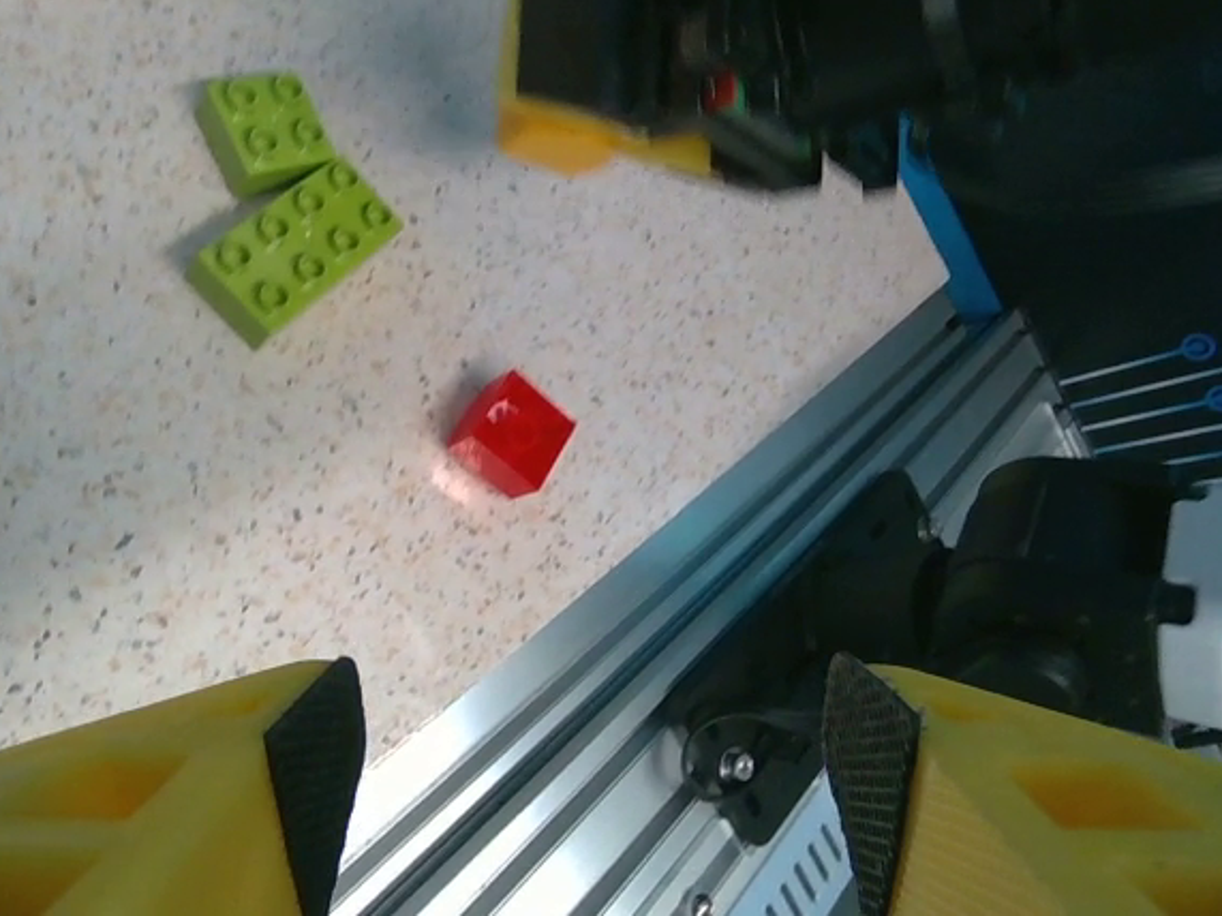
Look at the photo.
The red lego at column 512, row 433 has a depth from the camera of 285 mm.
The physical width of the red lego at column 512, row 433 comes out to 36 mm.
